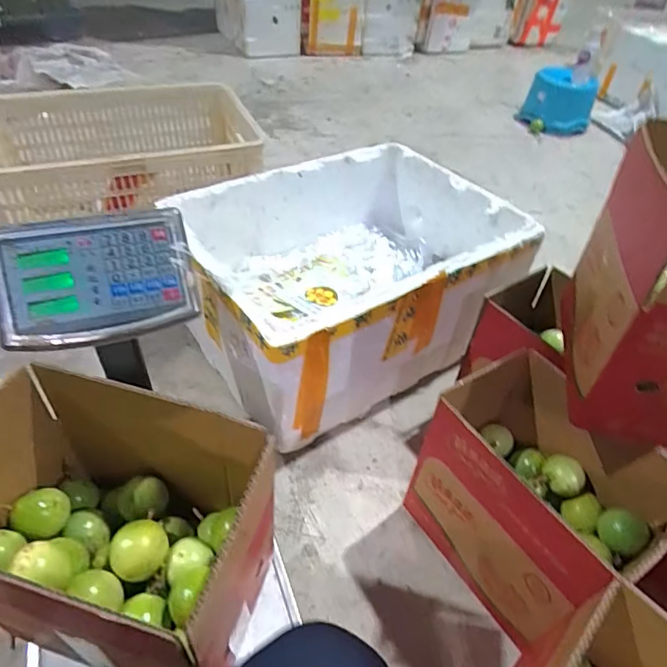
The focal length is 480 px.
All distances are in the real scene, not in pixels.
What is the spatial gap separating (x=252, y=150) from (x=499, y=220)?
0.55m

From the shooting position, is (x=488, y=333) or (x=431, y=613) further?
(x=488, y=333)

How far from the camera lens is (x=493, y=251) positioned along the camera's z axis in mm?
838

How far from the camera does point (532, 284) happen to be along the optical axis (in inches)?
33.66

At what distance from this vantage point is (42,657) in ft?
1.80

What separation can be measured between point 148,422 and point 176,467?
0.278 ft

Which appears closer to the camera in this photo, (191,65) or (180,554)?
(180,554)

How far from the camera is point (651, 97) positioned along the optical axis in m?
2.20

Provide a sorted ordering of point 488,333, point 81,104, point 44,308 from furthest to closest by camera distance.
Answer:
point 81,104 > point 488,333 > point 44,308

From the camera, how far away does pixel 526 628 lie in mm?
623

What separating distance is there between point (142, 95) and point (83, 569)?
116.7 centimetres

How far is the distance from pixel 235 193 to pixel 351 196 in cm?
29.1

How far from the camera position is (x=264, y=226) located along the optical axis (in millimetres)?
1042

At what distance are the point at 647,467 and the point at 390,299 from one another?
39.6 cm

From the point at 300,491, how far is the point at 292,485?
0.062ft

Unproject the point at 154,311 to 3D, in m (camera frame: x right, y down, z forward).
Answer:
(-0.238, -0.030, 0.644)

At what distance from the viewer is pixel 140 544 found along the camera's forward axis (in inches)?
19.34

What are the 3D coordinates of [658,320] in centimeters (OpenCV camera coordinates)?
(31.0, -1.2, 46.2)

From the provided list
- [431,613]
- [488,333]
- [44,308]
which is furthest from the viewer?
[488,333]

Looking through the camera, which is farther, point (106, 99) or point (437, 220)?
point (106, 99)

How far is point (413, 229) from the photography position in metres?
1.15

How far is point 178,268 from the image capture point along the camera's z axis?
659mm

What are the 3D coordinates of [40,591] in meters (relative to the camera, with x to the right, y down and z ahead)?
(-0.204, 0.180, 0.337)
